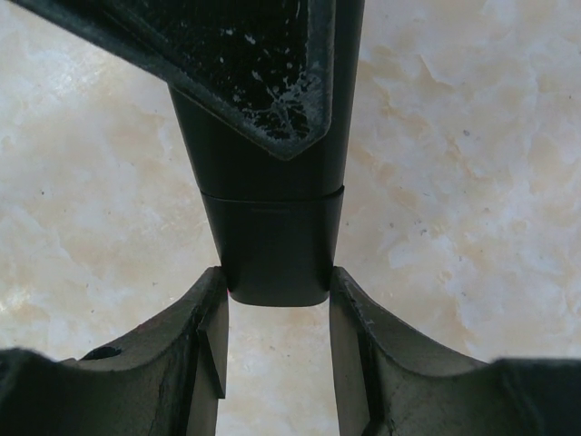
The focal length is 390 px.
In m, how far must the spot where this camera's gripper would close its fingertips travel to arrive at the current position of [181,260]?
0.10

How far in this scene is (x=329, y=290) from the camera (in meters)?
0.14

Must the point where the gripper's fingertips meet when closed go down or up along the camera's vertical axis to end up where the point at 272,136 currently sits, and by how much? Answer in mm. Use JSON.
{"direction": "up", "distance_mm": 37}

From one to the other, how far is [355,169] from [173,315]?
15.6 centimetres

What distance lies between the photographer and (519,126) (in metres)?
0.22

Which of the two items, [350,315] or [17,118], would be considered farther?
[17,118]

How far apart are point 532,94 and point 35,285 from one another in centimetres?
31.2

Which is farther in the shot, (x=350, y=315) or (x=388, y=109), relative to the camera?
(x=388, y=109)

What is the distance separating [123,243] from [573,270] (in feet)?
0.89

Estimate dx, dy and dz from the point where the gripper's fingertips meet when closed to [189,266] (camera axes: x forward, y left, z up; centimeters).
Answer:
(8.5, 5.6, -0.7)

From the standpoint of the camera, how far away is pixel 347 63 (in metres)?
0.07

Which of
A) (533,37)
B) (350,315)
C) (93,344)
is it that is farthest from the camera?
(93,344)

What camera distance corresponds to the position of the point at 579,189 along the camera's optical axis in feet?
0.75

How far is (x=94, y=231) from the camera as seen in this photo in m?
0.23

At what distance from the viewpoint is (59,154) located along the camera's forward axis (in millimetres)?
224

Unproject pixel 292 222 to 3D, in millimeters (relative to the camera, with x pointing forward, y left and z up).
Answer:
(113, -1, -1)

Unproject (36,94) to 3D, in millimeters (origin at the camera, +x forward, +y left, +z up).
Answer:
(220, 143, 70)

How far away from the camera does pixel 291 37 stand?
5.9 centimetres

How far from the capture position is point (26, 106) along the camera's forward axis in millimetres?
221

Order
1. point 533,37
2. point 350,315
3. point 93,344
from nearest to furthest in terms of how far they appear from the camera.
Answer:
1. point 350,315
2. point 533,37
3. point 93,344

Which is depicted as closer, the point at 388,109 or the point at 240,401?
the point at 388,109

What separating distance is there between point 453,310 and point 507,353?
0.05 metres

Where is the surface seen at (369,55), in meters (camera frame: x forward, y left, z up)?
(0.219, -0.044, 0.090)

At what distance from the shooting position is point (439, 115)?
0.732ft

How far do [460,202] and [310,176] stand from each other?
16.1cm

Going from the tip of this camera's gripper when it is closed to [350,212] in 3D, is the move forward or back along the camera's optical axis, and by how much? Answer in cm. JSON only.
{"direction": "forward", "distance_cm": 8.1}
